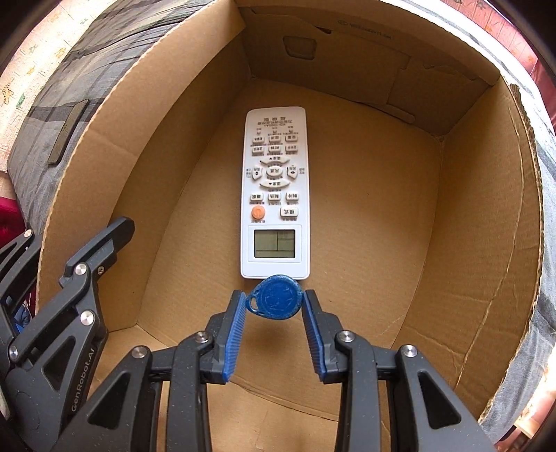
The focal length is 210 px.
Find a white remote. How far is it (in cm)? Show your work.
Position in the image: (275, 181)
Edge pixels: (242, 193), (309, 193)
Apparent span = 309 − 242 = 67 px
Real span ≈ 4.6 cm
Depth = focal length × real span ÷ apparent span = 210 × 4.6 ÷ 67 = 14.4 cm
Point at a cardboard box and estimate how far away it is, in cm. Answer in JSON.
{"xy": [427, 206], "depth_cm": 14.5}
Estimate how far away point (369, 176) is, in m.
0.153
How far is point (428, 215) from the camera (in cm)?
14.4
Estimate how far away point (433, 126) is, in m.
0.139
